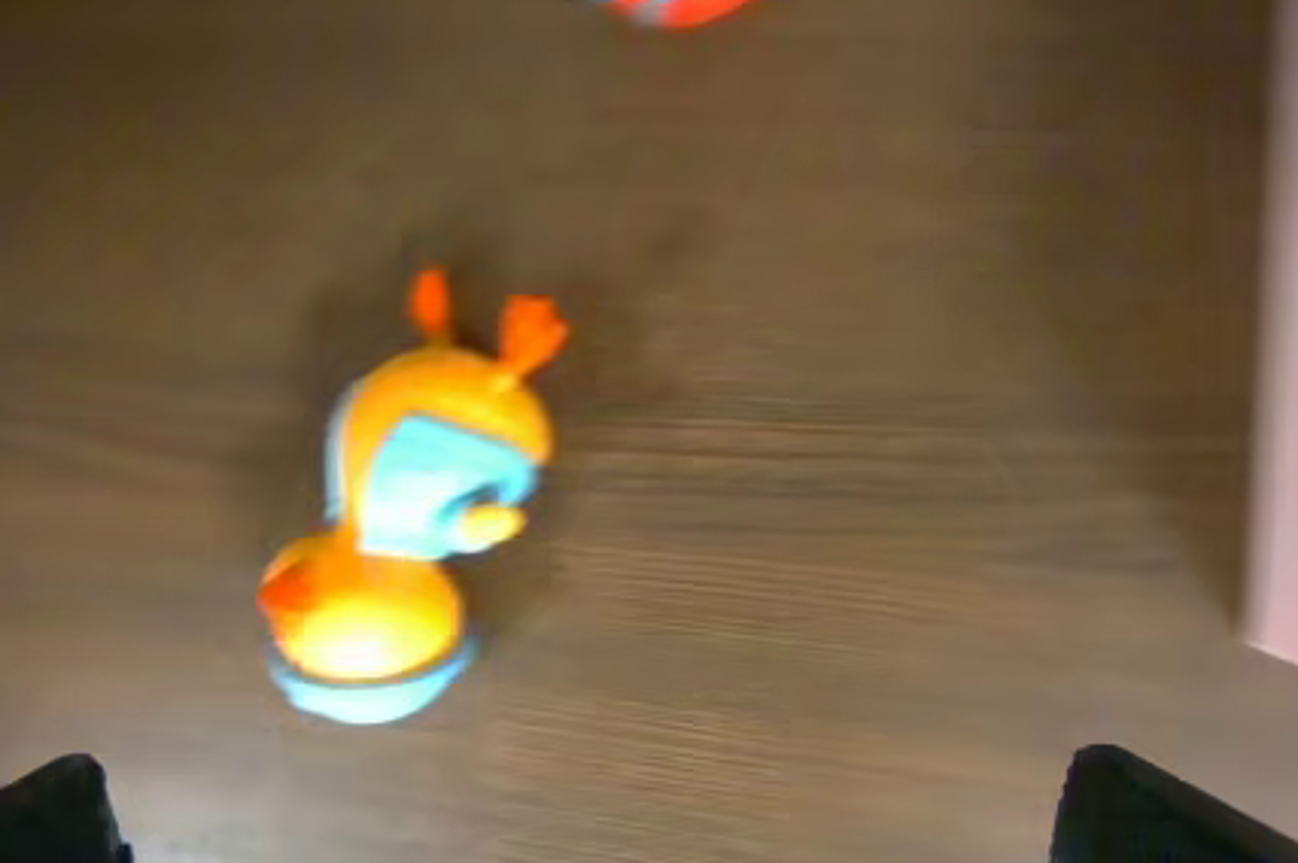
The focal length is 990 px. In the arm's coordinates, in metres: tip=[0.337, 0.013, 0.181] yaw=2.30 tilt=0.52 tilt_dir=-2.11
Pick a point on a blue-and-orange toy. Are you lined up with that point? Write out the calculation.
Blue-and-orange toy: pixel (445, 439)
Where the gripper would land: (714, 601)
Error right in the picture ≈ -0.063 m
Error up in the picture ≈ 0.044 m
Picture right, in the arm's axes = (cos(yaw), sin(yaw)) = (cos(2.30), sin(2.30)) = (-0.666, 0.746)
Picture up, in the arm's axes = (-sin(yaw), cos(yaw)) = (-0.746, -0.666)
Move = error right · picture right + error up · picture up = -0.063 · (-0.666, 0.746) + 0.044 · (-0.746, -0.666) = (0.009, -0.076) m
New position = tip + move = (0.337, 0.013) + (0.009, -0.076) = (0.346, -0.063) m
Length of the move = √(0.009² + (-0.076)²) = 0.077 m
Lined up (within 0.02 m)? 0.077 ≥ 0.02, so no
